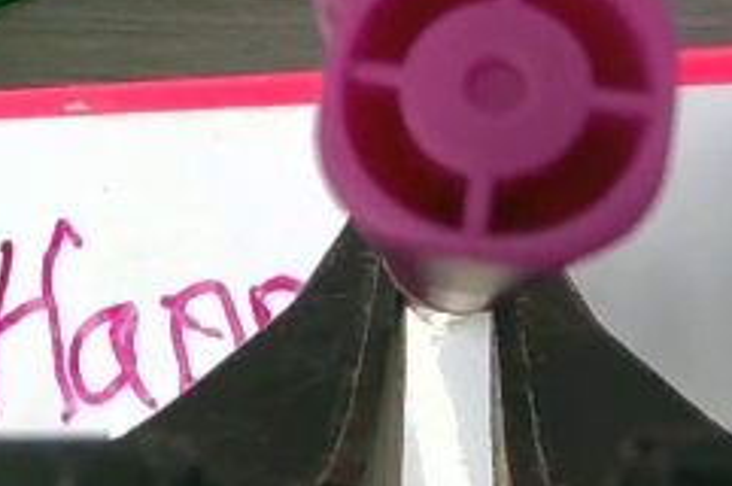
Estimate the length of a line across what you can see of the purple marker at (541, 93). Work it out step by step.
Real size ≈ 1.6 cm
Opposite edges: (319, 112), (677, 83)
Apparent size = sqrt((677 - 319)^2 + (112 - 83)^2) = 359 px
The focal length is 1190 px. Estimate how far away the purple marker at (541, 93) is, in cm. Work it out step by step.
Distance from the camera = focal length * real size / apparent size = 1190 * 1.6 / 359 = 5.3 cm
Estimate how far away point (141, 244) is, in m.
0.228
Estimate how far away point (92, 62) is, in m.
0.500
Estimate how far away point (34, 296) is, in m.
0.239
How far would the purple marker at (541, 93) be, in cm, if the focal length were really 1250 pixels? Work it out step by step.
Distance from the camera = focal length * real size / apparent size = 1250 * 1.6 / 359 = 5.6 cm
